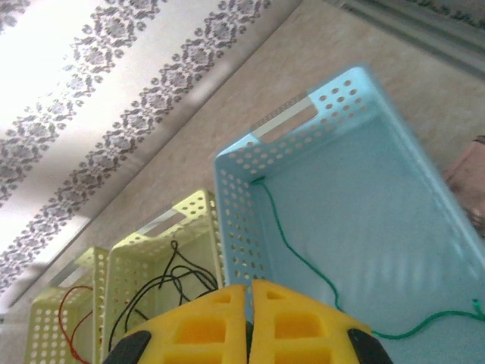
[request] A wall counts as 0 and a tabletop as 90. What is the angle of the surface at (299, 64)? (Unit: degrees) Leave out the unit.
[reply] 90
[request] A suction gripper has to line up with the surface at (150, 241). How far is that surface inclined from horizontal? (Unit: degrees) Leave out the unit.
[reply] 86
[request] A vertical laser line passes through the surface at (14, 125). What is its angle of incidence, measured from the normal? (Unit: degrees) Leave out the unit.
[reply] 89
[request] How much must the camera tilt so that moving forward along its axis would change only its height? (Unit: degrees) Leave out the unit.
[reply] 45
